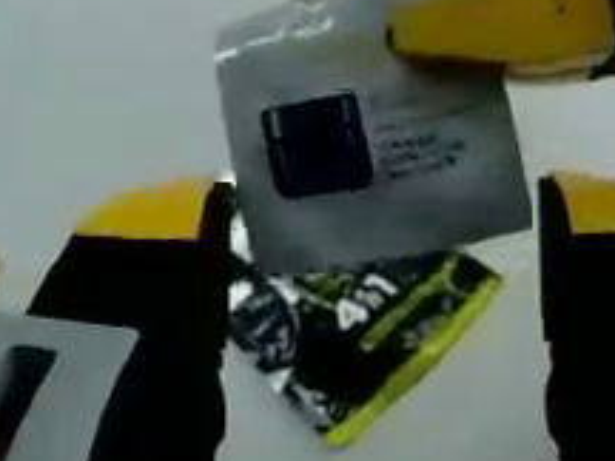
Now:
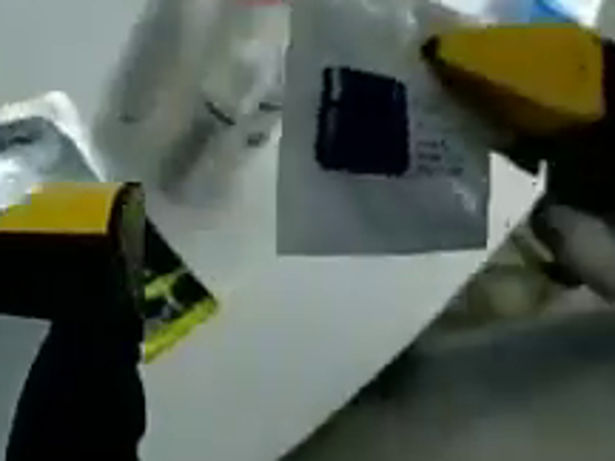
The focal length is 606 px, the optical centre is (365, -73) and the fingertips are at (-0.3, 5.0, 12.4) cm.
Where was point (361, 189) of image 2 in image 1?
[339, 207]
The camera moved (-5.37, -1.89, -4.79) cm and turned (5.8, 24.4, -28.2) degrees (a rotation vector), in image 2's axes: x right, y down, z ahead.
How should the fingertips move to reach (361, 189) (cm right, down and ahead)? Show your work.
Same point in image 1: (339, 207)
Lens distortion: noticeable, but triangulation still works here
Corrected for the turn = (339, 207) rotated by (-5.8, -24.4, 28.2) degrees = (-131, 213)
Shift in x = -131 - 361 = -492 px
Pixels from centre = -131 - 365 = -496 px
Depth = (focal length · move right - pixels from centre · move ahead) / shift = (606 · (-5.37) - (-496) · (-4.79)) / (-492) = (-3254.22 - 2375.84) / (-492) = -5630.06 / (-492) = 11.4 cm
Right of the camera ≈ -0.1 cm
Down from the camera ≈ 5.3 cm
From the fingertips = (right, down, depth) - fingertips = (-0.1, 5.3, 11.4) - (-0.3, 5.0, 12.4) = (0.2, 0.3, -1.0) cm
Between the fingers? yes
